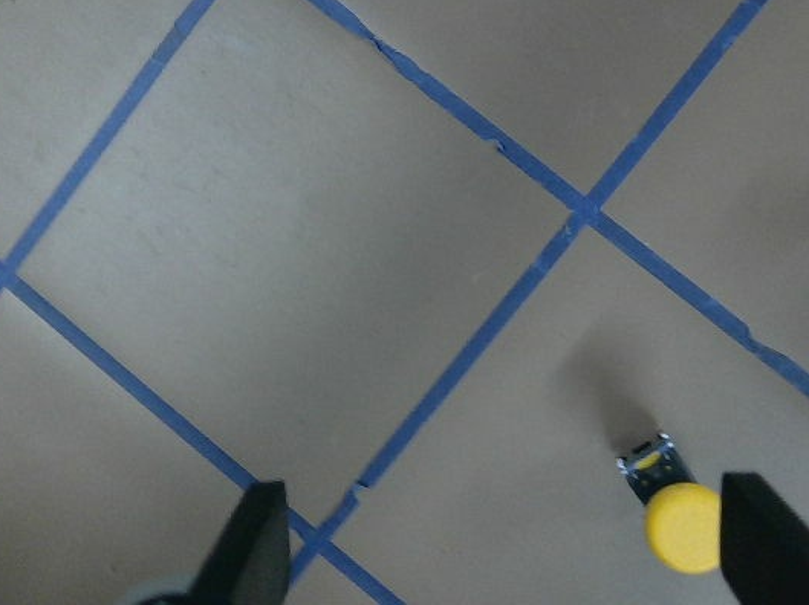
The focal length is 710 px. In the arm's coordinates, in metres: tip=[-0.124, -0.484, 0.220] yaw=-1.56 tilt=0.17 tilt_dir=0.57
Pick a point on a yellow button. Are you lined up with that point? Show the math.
Yellow button: at (682, 509)
Spot straight below the gripper: (509, 356)
Error right in the image ~ 0.077 m
Error up in the image ~ -0.062 m
Image right, in the arm's axes = (cos(yaw), sin(yaw)) = (cos(-1.56), sin(-1.56)) = (0.011, -1.000)
Image up, in the arm's axes = (-sin(yaw), cos(yaw)) = (1.000, 0.011)
Move = error right * image right + error up * image up = 0.077 * (0.011, -1.000) + (-0.062) * (1.000, 0.011) = (-0.061, -0.078) m
Target = tip + move = (-0.124, -0.484) + (-0.061, -0.078) = (-0.185, -0.562) m
Length of the move = sqrt((-0.061)**2 + (-0.078)**2) = 0.099 m
Lined up (within 0.02 m)? 0.099 >= 0.02, so no
